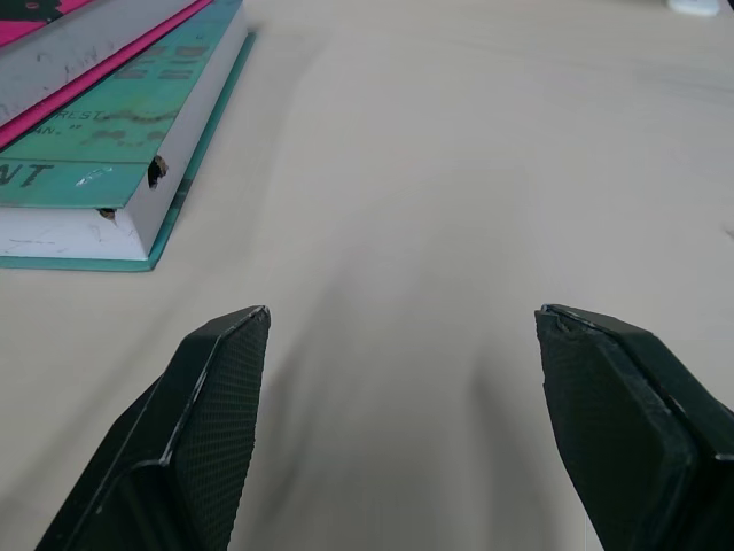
The point at (x=290, y=209) closer than 400 millimetres to the lens? Yes
I need the actual distance from the point at (x=290, y=209) to the point at (x=21, y=84), not the on-screen one. Give it in millimeters. 116
The point at (x=454, y=335) is how far from the camera? Give it in millimeters. 154
What's the camera depth reading for the point at (x=185, y=173)? Give it in millimeters. 209
Roughly how much farther back than the point at (x=438, y=358) is the point at (x=21, y=84)? Give it in millimeters. 27
